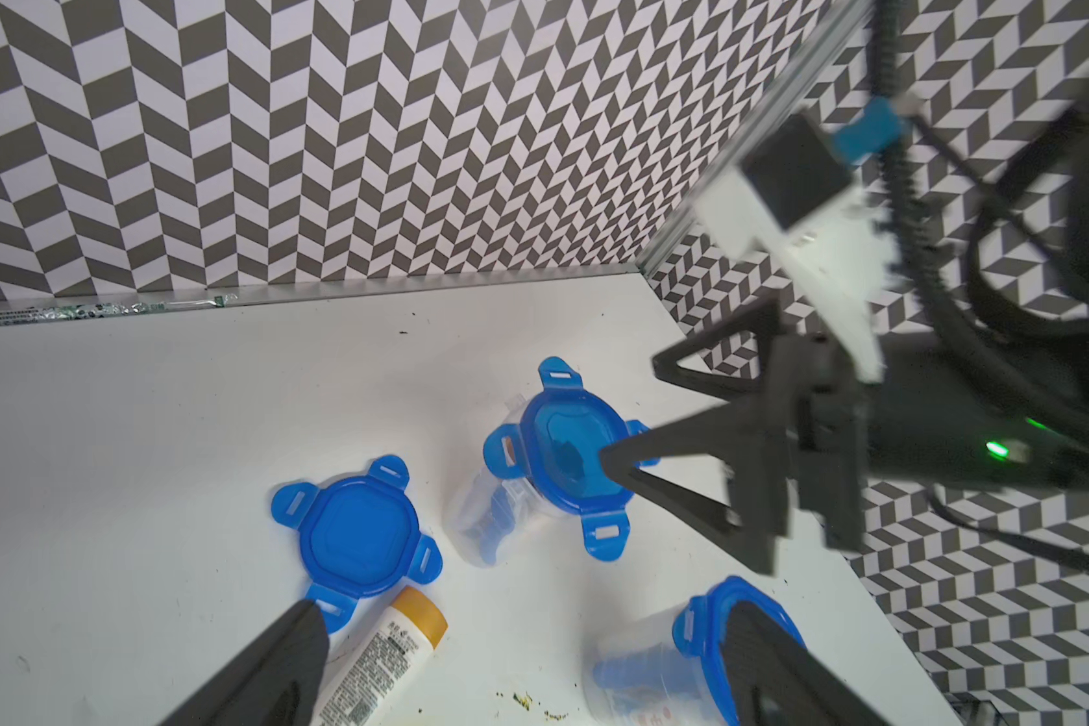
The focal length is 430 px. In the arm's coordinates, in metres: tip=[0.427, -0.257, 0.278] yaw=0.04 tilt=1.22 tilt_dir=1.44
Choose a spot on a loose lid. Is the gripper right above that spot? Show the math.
Loose lid: pixel (357, 534)
Where the gripper would land: (332, 715)
Error right in the picture ~ -0.007 m, ignoring height (the point only appears right of the landing spot because of the viewpoint)
Error up in the picture ~ 0.102 m
Picture right, in the arm's axes = (cos(yaw), sin(yaw)) = (cos(0.04), sin(0.04)) = (0.999, 0.040)
Picture up, in the arm's axes = (-sin(yaw), cos(yaw)) = (-0.040, 0.999)
Move = error right * picture right + error up * picture up = -0.007 * (0.999, 0.040) + 0.102 * (-0.040, 0.999) = (-0.011, 0.102) m
New position = tip + move = (0.427, -0.257) + (-0.011, 0.102) = (0.416, -0.155) m
Distance to move = sqrt((-0.011)**2 + 0.102**2) = 0.103 m
Lined up (within 0.02 m)? 0.103 >= 0.02, so no
